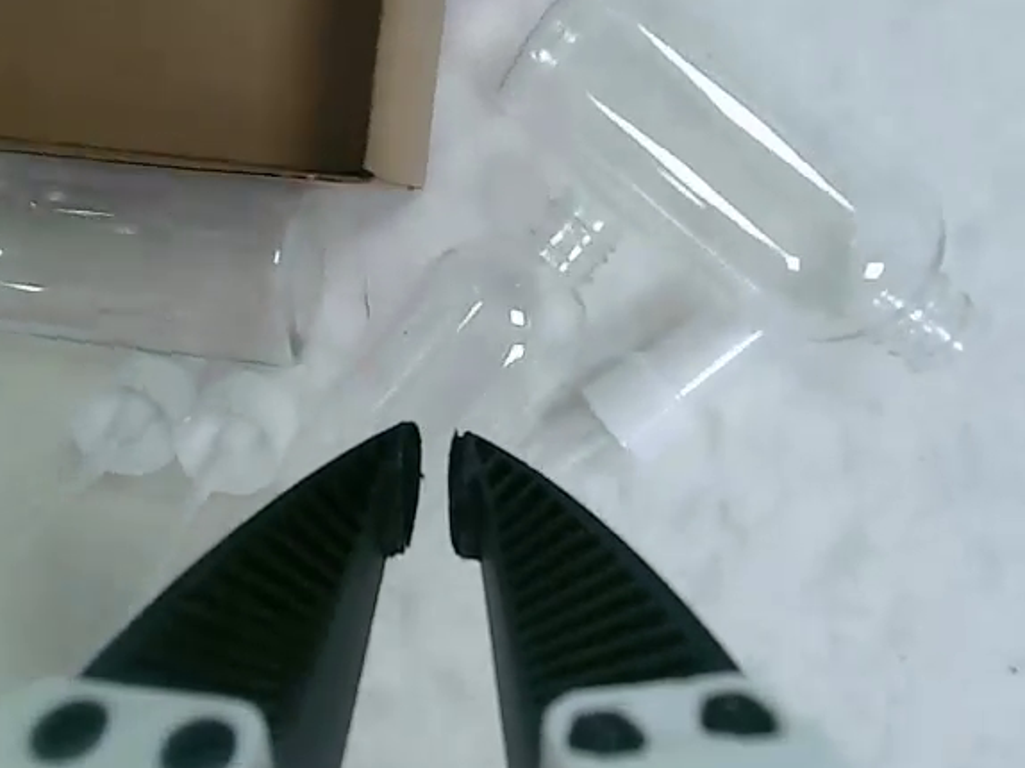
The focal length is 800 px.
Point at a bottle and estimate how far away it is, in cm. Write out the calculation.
Location: (618, 84)
Edge pixels: (538, 26), (943, 360)
Size in the image = sqrt((943 - 538)**2 + (360 - 26)**2) = 525 px
True size ~ 12.5 cm
Depth = focal length * true size / size in the image = 800 * 12.5 / 525 = 19.0 cm
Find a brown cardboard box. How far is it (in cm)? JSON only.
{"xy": [197, 50], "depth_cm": 20.2}
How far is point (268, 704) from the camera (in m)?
0.08
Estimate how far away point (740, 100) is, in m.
0.19
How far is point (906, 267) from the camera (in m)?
0.19
